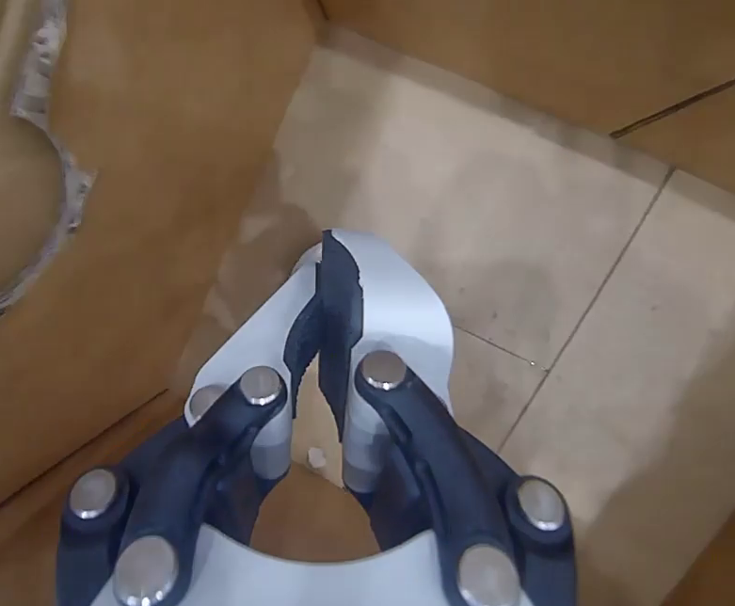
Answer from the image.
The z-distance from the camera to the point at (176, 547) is 6 cm.
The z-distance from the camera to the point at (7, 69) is 8 cm.
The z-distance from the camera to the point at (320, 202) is 23 cm.
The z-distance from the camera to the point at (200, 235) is 20 cm.
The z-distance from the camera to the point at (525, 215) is 22 cm.
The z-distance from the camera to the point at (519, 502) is 7 cm.
